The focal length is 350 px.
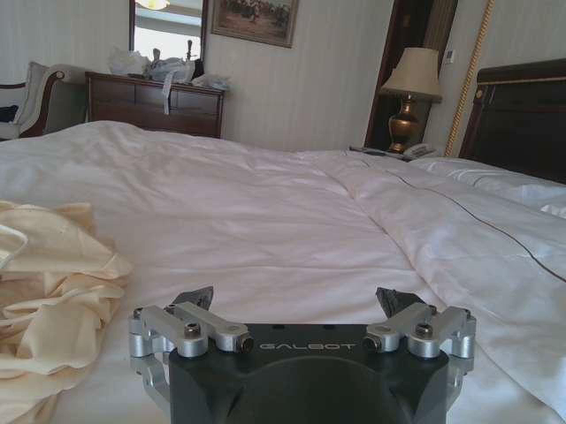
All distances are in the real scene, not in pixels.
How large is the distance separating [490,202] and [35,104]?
323.0 centimetres

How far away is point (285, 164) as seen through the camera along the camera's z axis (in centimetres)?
137.0

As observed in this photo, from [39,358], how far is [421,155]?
2.330 metres

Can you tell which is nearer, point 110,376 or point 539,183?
point 110,376

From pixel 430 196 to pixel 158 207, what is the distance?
61.4 cm

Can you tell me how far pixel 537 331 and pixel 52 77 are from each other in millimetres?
3310

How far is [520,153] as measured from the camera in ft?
5.577

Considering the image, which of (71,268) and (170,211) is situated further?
(170,211)

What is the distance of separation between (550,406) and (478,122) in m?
2.073

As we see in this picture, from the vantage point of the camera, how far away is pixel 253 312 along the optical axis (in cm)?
40.2

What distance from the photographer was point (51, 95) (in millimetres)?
2712

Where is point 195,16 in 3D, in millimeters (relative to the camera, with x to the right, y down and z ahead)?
(-797, -1894, 3269)

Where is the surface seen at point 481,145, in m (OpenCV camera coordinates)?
(1.166, -0.400, 1.972)

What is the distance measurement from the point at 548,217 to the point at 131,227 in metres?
0.834

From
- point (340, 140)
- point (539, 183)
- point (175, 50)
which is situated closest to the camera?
point (539, 183)

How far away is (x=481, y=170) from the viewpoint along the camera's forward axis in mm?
1547

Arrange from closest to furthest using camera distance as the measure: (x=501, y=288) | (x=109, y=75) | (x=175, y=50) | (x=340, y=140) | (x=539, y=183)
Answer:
(x=501, y=288), (x=539, y=183), (x=109, y=75), (x=175, y=50), (x=340, y=140)

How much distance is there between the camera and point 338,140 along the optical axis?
151.20 inches

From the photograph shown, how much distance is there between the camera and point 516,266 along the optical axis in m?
0.529

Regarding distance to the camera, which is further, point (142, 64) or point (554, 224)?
point (142, 64)

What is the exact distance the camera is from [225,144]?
165.0 centimetres

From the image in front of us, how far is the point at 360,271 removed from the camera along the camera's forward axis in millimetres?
521

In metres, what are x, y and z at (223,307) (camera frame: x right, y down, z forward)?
(-0.065, 0.109, 0.404)
